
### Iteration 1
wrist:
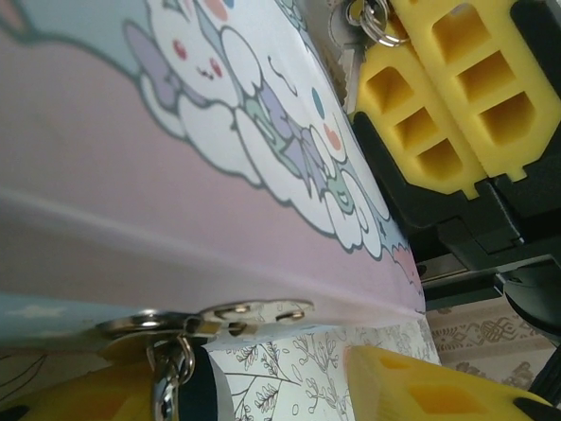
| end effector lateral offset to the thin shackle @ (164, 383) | left 2 centimetres |

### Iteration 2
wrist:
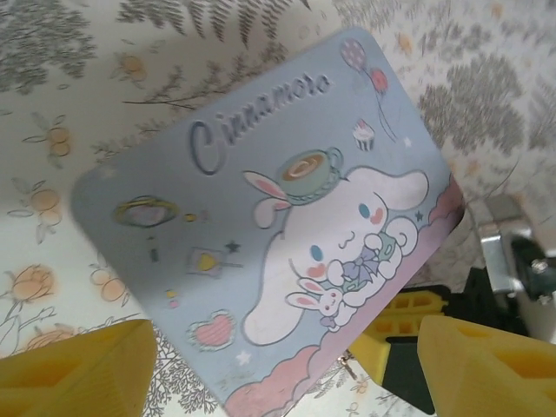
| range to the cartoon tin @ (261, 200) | 15 centimetres |

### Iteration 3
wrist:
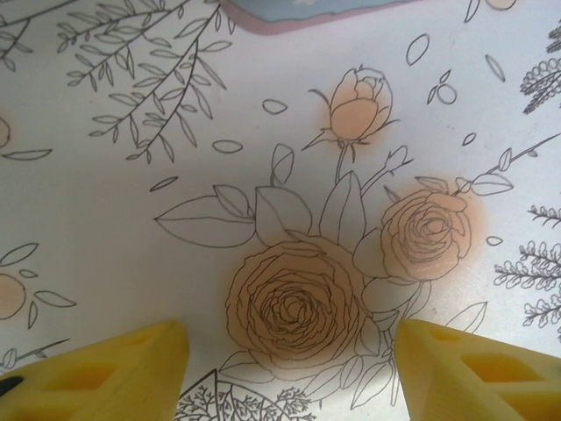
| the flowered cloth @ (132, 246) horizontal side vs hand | left |
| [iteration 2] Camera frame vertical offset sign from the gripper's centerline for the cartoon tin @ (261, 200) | up |
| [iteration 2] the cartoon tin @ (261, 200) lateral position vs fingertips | left 1 centimetre |
